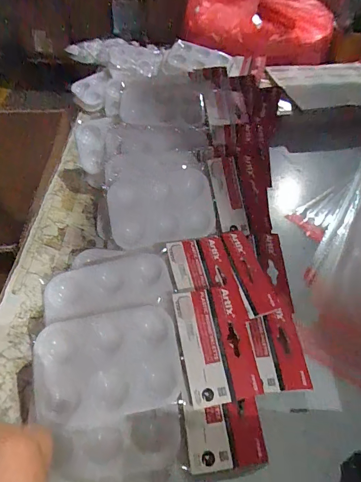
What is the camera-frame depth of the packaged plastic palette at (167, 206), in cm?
45.1
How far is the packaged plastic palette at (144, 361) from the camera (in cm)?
31.2
